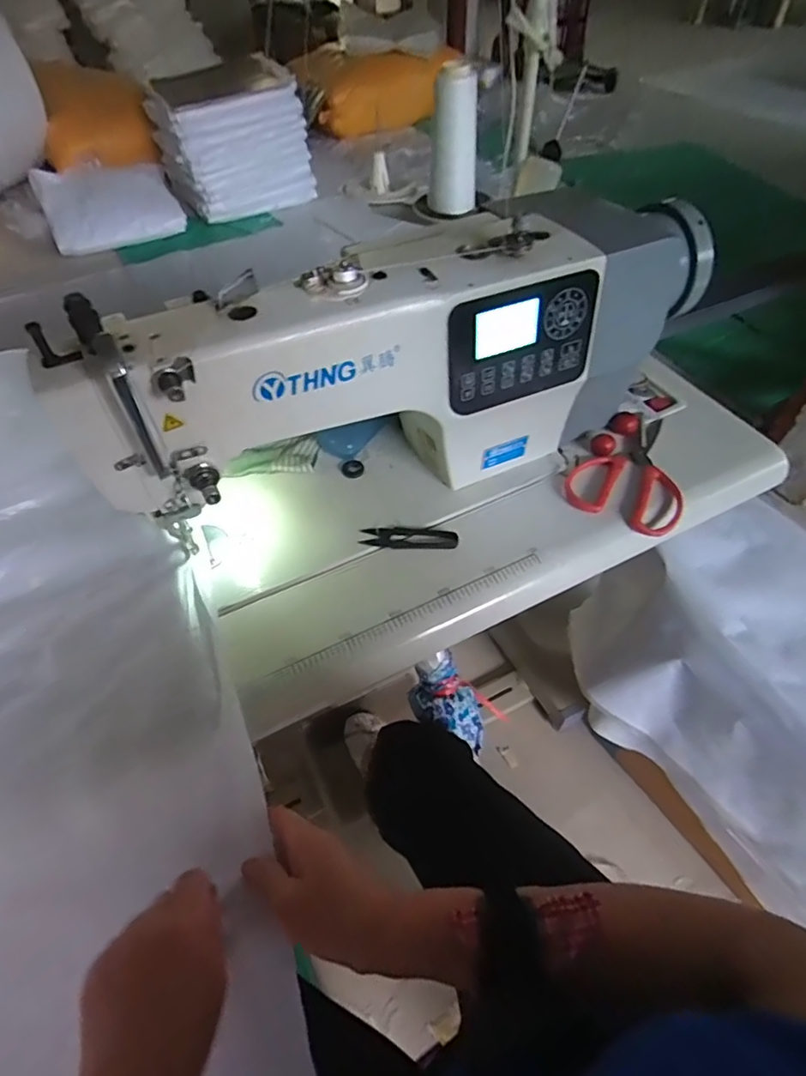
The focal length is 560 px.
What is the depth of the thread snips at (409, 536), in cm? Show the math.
Endpoints: (361, 540), (459, 540)
Physical size ≈ 10.0 cm
Size in the image = 459 - 361 = 98 px
Depth = focal length × physical size / size in the image = 560 × 10.0 / 98 = 57.1 cm
